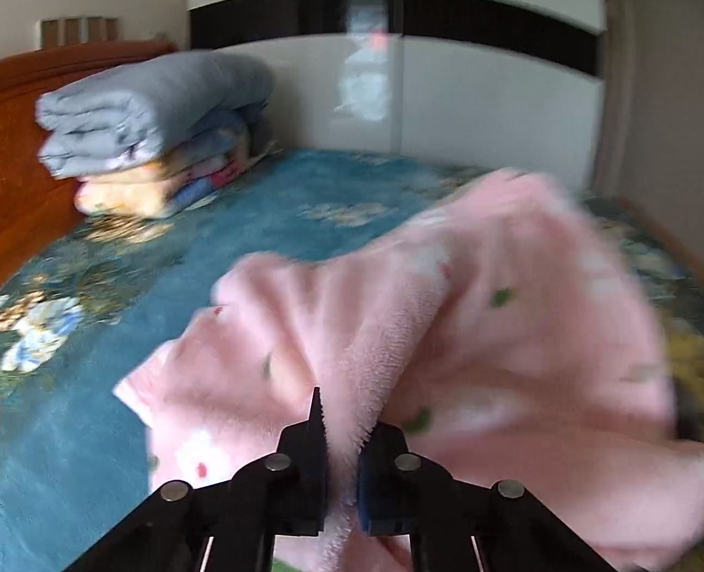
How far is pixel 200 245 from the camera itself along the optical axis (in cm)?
66.8

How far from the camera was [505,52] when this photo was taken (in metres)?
1.190

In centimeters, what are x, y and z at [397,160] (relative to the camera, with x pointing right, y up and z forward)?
(18.6, 50.4, 128.4)

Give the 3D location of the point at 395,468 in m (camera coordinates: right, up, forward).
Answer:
(0.011, -0.045, 0.075)

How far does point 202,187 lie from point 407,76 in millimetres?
1085

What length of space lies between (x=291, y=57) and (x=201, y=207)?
1.035 m

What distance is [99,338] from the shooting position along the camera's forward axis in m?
0.415

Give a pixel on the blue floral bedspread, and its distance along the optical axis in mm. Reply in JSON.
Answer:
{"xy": [59, 415], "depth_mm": 286}

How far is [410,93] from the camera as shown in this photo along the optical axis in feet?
4.572

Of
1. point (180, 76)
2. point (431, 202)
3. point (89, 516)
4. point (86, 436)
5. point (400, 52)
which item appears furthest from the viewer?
point (400, 52)

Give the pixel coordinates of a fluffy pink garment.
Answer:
(484, 305)

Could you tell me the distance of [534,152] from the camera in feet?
4.652

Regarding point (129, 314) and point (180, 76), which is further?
point (180, 76)

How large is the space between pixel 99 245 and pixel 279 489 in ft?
2.882

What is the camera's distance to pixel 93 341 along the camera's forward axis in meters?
0.406

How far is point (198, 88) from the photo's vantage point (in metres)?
0.693

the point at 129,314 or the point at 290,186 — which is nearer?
the point at 129,314

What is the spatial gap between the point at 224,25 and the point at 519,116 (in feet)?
5.084

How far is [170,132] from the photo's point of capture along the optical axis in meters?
0.649
